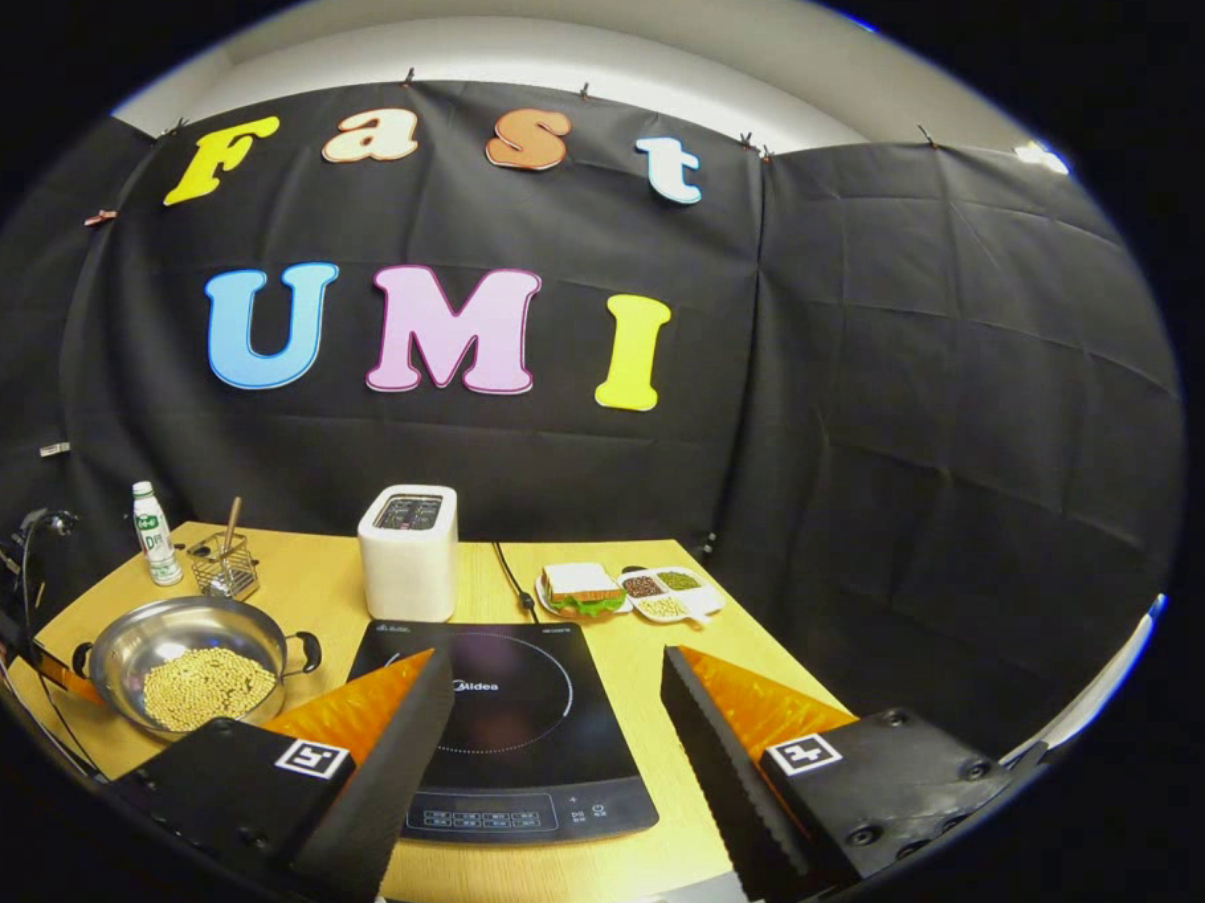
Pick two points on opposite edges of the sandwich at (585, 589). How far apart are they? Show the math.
Physical span ≈ 11.9 cm
Edge pixels: (543, 589), (623, 589)
Apparent span = 623 − 543 = 80 px
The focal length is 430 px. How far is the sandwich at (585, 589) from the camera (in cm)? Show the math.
Depth = focal length × physical span / apparent span = 430 × 11.9 / 80 = 64.0 cm
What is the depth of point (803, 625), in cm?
88.3
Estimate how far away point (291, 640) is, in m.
0.466
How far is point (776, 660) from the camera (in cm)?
48.5
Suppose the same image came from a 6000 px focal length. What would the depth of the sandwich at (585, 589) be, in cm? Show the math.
Depth = focal length × physical span / apparent span = 6000 × 11.9 / 80 = 892.5 cm
